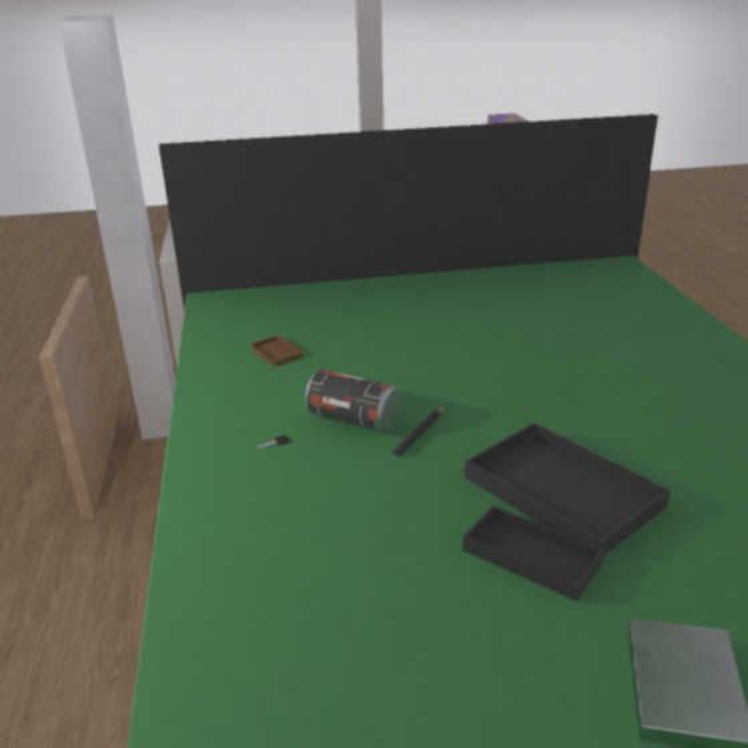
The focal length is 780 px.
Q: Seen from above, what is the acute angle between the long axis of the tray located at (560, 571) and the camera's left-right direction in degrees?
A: 36
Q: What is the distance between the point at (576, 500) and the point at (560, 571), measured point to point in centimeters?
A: 13
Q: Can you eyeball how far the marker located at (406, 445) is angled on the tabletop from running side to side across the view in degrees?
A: 58
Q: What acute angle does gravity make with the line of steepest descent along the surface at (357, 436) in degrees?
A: 90
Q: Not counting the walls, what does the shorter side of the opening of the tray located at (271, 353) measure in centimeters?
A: 6
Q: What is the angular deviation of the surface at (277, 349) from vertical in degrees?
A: 89
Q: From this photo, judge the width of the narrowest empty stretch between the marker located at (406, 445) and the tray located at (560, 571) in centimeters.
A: 16
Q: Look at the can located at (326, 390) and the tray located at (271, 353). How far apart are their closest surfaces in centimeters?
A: 15
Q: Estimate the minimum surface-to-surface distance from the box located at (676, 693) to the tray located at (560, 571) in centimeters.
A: 6
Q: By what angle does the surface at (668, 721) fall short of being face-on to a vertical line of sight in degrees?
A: 1
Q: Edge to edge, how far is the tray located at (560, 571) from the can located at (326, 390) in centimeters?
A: 21
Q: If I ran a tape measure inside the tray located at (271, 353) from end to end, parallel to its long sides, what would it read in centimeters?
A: 8
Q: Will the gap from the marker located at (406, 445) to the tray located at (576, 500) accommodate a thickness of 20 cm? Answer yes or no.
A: no
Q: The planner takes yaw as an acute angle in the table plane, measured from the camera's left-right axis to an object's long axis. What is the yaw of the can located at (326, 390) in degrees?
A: 28
